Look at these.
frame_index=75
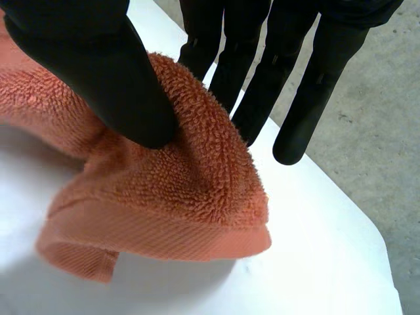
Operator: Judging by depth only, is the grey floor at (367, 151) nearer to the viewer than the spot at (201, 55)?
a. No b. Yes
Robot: a
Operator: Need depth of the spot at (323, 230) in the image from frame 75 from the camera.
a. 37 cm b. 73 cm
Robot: a
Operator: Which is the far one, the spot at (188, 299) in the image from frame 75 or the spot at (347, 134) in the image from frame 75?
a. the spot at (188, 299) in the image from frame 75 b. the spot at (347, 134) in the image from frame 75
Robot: b
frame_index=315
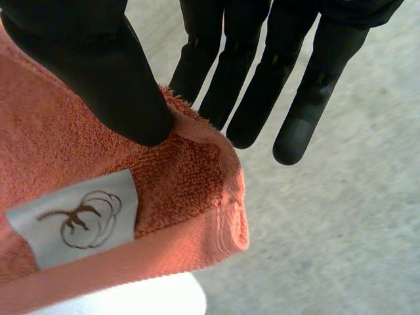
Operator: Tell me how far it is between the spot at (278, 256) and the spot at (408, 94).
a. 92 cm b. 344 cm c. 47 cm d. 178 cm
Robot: c
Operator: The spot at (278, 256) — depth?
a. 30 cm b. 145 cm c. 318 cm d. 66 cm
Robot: d
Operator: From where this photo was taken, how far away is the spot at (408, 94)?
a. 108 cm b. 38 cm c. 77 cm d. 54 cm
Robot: d
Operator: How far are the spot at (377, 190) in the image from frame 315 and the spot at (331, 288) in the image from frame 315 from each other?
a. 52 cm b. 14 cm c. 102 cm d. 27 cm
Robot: d
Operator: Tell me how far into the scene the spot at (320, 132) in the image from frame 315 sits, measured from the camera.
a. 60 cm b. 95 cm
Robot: a
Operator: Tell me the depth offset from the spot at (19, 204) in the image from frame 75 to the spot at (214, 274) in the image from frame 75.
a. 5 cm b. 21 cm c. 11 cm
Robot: a
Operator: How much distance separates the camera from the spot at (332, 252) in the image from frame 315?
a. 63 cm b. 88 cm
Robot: a
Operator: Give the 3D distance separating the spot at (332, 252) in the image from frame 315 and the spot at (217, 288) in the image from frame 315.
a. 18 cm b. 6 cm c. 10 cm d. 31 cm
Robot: d
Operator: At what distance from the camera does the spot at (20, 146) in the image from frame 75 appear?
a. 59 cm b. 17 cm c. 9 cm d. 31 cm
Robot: b
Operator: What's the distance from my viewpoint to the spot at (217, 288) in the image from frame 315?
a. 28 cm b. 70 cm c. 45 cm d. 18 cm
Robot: b
